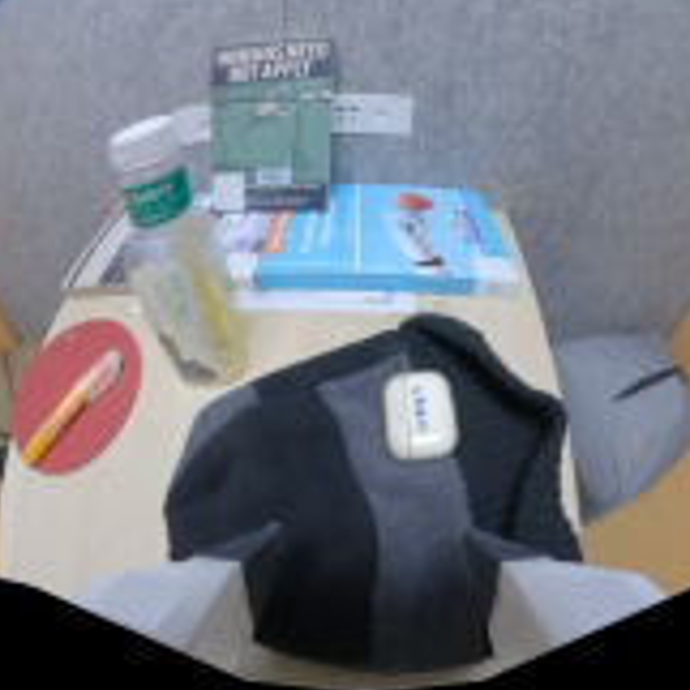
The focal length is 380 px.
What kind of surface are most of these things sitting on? They are on a pale, wood-look tabletop.
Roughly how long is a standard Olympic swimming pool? About 50 metres
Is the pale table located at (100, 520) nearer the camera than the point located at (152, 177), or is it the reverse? The point located at (152, 177).
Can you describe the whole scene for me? A pale table stands against a grey partition, with books and a clear bottle with a white cap toward the back. An orange pen rests on a round red mat at the left, and a small white case lies on a dark knitted item in front. A grey bag is off to the right, and pale gripper fingers show at the bottom.
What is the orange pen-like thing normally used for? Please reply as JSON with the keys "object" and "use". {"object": "orange pen", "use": "writing or marking"}
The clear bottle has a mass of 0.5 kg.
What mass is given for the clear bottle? 0.5 kg
